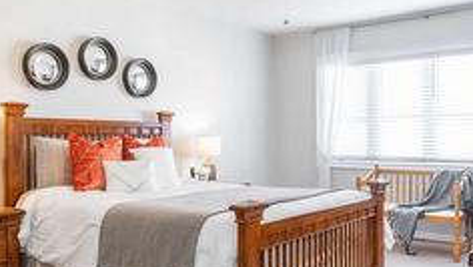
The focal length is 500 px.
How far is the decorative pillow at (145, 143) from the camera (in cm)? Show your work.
Opposite edges: (123, 147), (167, 146)
Real size ≈ 36.7 cm
Size in the image = √((167 - 123)² + (147 - 146)²) = 44 px
Depth = focal length × real size / size in the image = 500 × 36.7 / 44 = 417.0 cm
